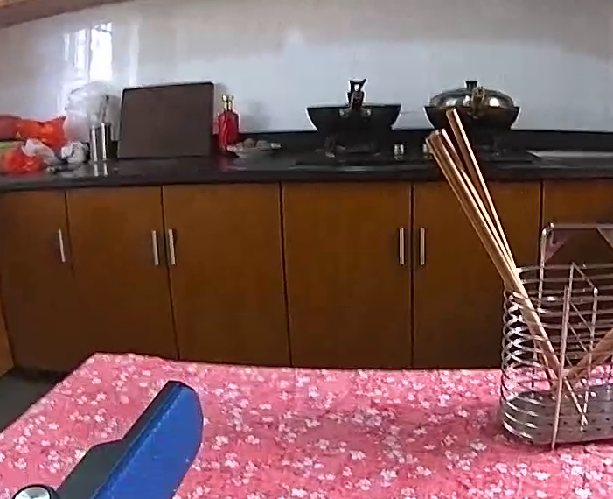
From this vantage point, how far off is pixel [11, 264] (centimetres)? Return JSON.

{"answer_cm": 175.6}

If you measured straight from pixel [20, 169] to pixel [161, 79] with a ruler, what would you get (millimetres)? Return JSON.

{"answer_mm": 690}

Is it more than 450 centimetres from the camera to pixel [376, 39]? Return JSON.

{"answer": false}

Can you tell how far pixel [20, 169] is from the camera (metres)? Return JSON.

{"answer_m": 1.956}

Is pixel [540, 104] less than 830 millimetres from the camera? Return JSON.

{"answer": false}

